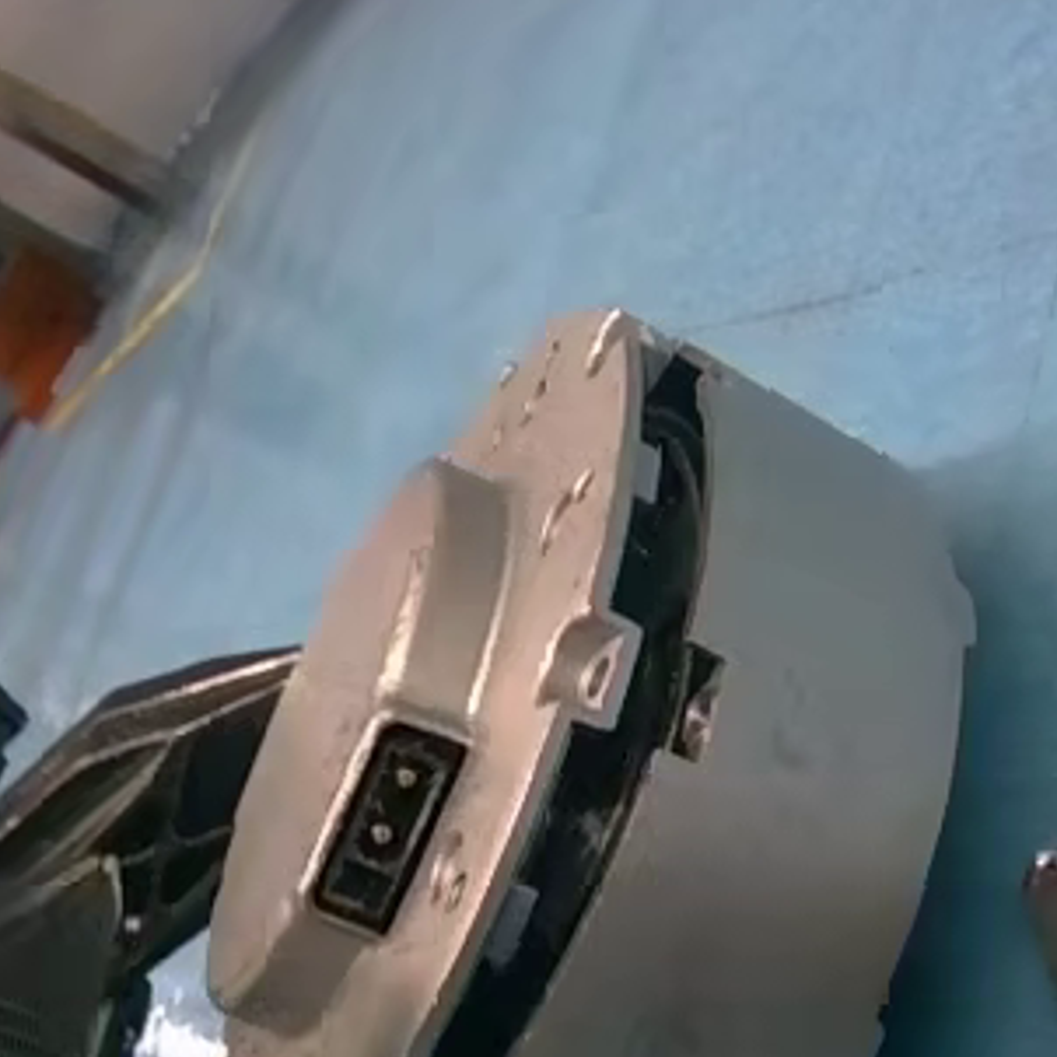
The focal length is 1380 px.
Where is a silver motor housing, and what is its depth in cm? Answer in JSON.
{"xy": [715, 932], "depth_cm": 10.5}
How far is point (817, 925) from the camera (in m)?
0.11
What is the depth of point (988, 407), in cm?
16.1
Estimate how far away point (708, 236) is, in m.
0.24
